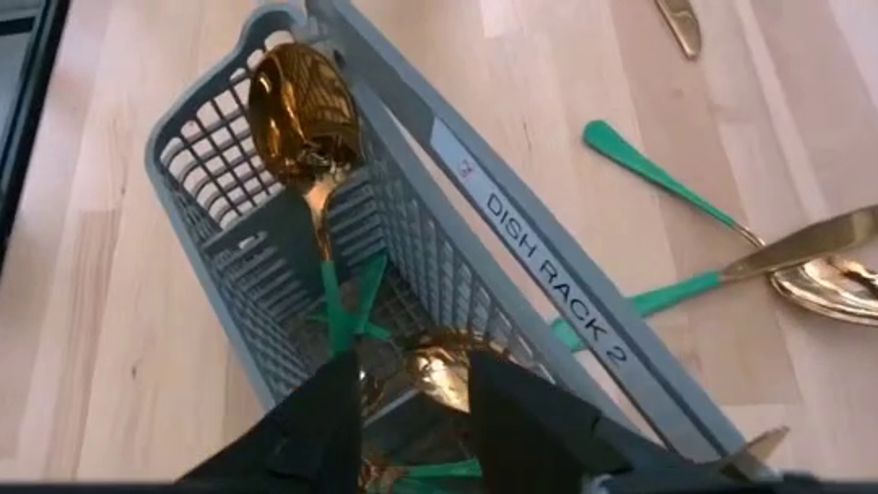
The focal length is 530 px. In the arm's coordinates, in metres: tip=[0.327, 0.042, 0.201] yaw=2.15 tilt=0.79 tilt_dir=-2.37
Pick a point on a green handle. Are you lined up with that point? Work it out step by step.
Green handle: pixel (660, 171)
Spot straight below the gripper: (446, 457)
Gap right in the picture ≈ 0.144 m
Gap up in the picture ≈ 0.180 m
Picture right, in the arm's axes = (cos(yaw), sin(yaw)) = (cos(2.15), sin(2.15)) = (-0.547, 0.837)
Picture up, in the arm's axes = (-sin(yaw), cos(yaw)) = (-0.837, -0.547)
Move = gap right * picture right + gap up * picture up = 0.144 * (-0.547, 0.837) + 0.180 * (-0.837, -0.547) = (-0.229, 0.022) m
New position = tip + move = (0.327, 0.042) + (-0.229, 0.022) = (0.098, 0.064) m
Distance to move = sqrt((-0.229)^2 + 0.022^2) = 0.230 m
Lined up (within 0.02 m)? 0.230 >= 0.02, so no
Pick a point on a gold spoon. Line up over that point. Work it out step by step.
Gold spoon: pixel (299, 99)
Spot straight below the gripper: (446, 457)
Gap right in the picture ≈ -0.039 m
Gap up in the picture ≈ 0.104 m
Picture right, in the arm's axes = (cos(yaw), sin(yaw)) = (cos(2.15), sin(2.15)) = (-0.547, 0.837)
Picture up, in the arm's axes = (-sin(yaw), cos(yaw)) = (-0.837, -0.547)
Move = gap right * picture right + gap up * picture up = -0.039 * (-0.547, 0.837) + 0.104 * (-0.837, -0.547) = (-0.066, -0.090) m
New position = tip + move = (0.327, 0.042) + (-0.066, -0.090) = (0.261, -0.048) m
Distance to move = sqrt((-0.066)^2 + (-0.090)^2) = 0.112 m
Lined up before moving (within 0.02 m)? 0.112 >= 0.02, so no
